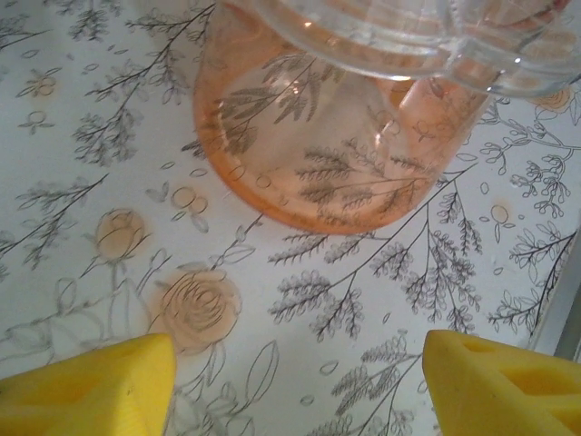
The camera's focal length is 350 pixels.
[request] Discarding the one that sits higher in the picture, which of the faded orange rose at 192,307 or the pink dripper is kept? Answer in JSON.
[reply] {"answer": "the faded orange rose"}
[request] To guard the faded orange rose at 192,307 against a sideways collision with the pink dripper, on which side of the faded orange rose at 192,307 should a bumper go, right or left? Answer in JSON.
[reply] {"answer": "right"}
[request] If I want a cropped picture showing the faded orange rose at 192,307 without the pink dripper, should I cut from the left or right side? Answer in JSON.
[reply] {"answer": "right"}
